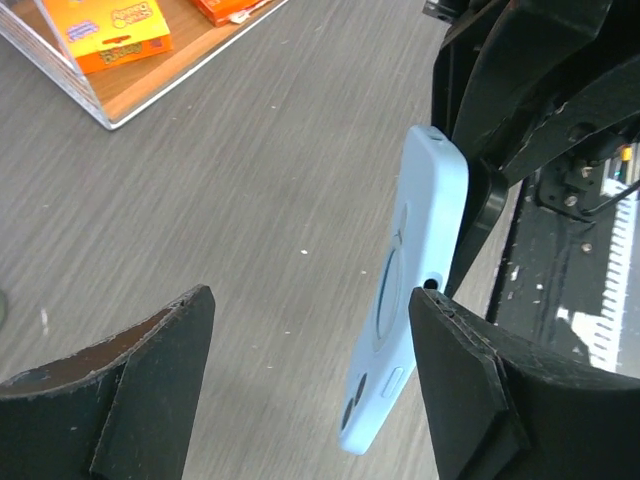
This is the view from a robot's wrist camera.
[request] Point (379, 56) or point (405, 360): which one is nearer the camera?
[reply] point (405, 360)
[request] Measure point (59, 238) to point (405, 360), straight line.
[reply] 37.1 cm
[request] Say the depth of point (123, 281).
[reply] 40.2 cm
